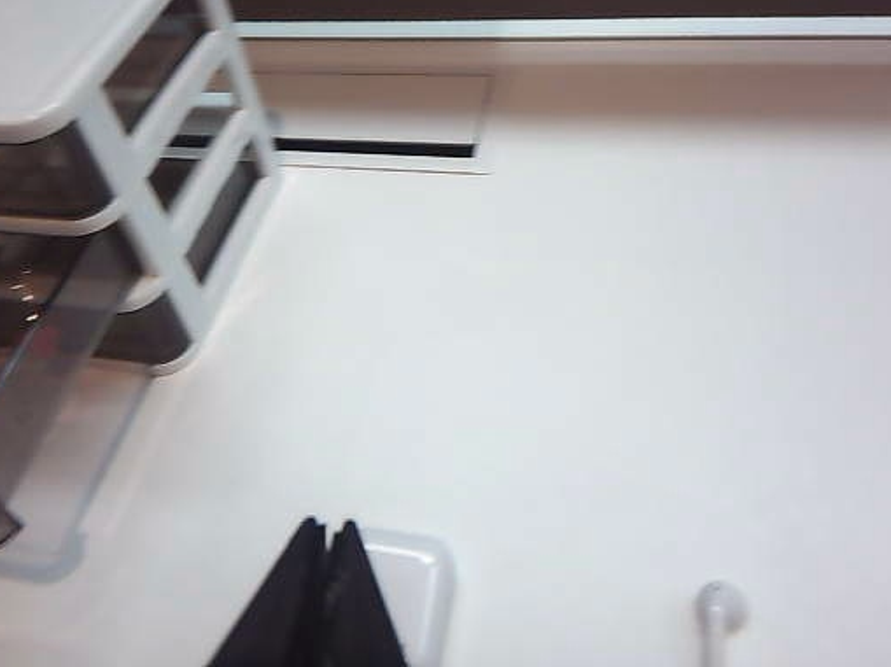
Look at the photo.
What forward advance puts the fingertips level with the earphone case at <413, 585>? 13.2 cm
Shift the hand to face the earphone case at <413, 585>: how much over and up or down? right: 0.9 cm, down: 19.2 cm
